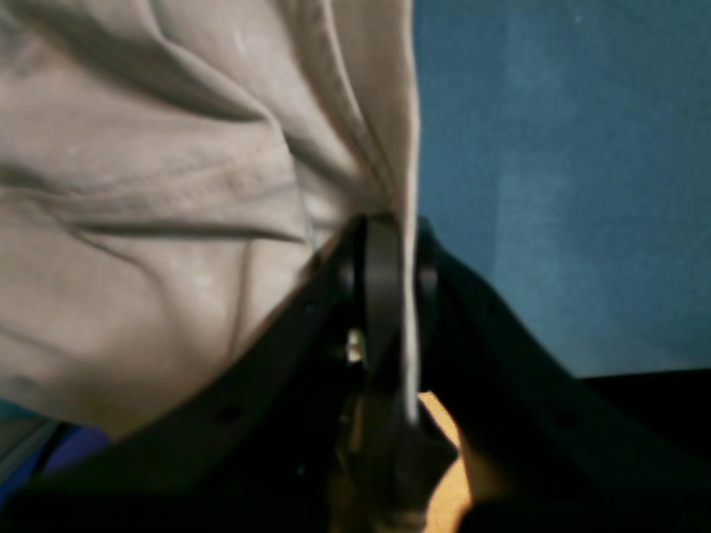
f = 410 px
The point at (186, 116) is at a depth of 113 mm.
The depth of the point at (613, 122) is 98 mm.
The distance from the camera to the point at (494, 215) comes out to 110 mm.
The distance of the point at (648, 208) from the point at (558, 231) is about 25 mm.
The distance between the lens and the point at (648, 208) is 104 mm.
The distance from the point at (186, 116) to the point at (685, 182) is 135 mm.
